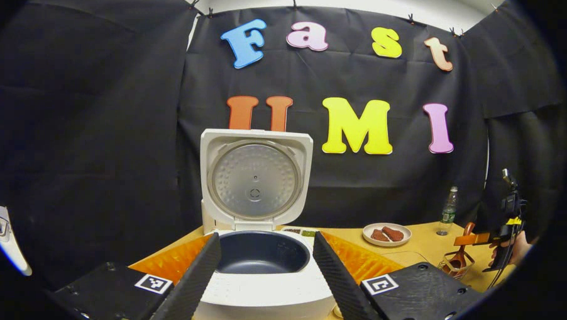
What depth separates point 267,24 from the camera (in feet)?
2.841

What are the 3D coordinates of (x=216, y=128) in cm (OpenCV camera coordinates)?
(-31.6, -16.9, 90.2)

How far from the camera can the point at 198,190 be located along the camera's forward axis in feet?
3.019

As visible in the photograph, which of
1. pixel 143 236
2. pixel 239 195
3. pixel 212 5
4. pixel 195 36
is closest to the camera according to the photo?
pixel 239 195

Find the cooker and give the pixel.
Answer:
(266,290)

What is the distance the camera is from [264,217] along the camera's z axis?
426mm

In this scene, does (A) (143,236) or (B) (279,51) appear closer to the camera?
(A) (143,236)

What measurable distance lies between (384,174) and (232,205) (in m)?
0.712

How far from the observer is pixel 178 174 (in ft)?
2.933

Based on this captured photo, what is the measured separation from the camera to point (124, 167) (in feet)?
2.060

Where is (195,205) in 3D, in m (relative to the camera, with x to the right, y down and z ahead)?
(-0.441, 0.267, 0.922)

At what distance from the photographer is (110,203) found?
56.2cm

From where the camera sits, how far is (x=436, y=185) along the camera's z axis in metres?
0.795

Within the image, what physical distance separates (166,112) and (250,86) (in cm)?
42.9

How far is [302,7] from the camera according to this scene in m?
0.830

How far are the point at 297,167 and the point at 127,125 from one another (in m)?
0.717

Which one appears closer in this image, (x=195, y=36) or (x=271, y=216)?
(x=271, y=216)

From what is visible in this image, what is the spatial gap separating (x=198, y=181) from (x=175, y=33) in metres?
0.894
